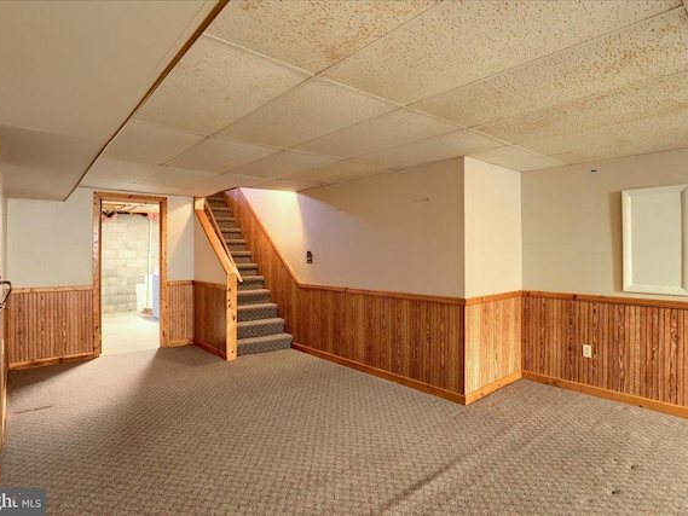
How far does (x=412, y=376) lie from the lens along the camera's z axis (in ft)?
13.2

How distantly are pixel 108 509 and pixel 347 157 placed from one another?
9.74 ft

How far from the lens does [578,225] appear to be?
12.6 feet

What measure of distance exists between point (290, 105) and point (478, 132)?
1359mm

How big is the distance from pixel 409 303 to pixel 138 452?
102 inches

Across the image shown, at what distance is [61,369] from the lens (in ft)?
15.5

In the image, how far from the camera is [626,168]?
352 centimetres

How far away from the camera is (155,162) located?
368 centimetres

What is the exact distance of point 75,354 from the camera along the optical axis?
514 centimetres

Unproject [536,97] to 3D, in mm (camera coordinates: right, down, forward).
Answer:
(1051, -878, 2183)

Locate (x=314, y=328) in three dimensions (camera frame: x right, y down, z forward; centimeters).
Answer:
(-38, 92, 530)

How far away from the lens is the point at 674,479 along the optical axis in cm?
237

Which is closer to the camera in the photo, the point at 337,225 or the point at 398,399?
the point at 398,399

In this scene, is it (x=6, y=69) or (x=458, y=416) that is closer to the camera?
(x=6, y=69)

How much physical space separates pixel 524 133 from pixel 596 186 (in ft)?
4.52

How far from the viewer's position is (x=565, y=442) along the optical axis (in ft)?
9.18

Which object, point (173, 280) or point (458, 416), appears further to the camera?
point (173, 280)

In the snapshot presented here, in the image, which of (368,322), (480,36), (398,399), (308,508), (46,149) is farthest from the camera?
(368,322)

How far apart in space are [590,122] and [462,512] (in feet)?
8.12

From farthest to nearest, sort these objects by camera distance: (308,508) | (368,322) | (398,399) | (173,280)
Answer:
(173,280)
(368,322)
(398,399)
(308,508)

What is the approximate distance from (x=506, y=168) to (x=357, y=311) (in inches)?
87.5

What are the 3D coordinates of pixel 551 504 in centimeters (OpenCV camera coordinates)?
(111, 132, 214)

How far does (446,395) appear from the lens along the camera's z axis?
12.0 ft
